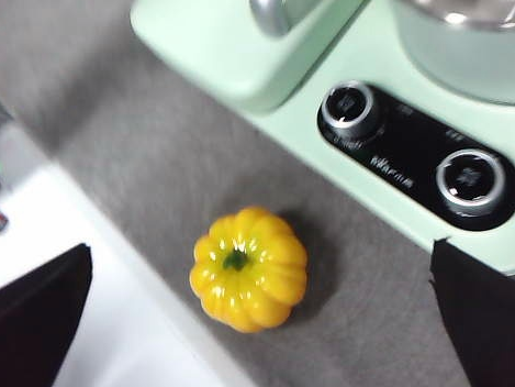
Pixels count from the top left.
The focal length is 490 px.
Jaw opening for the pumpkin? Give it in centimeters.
roughly 7.8cm
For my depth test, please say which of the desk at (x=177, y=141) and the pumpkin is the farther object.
The desk is further.
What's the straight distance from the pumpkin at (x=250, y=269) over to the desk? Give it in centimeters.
I'd say 17.2cm.
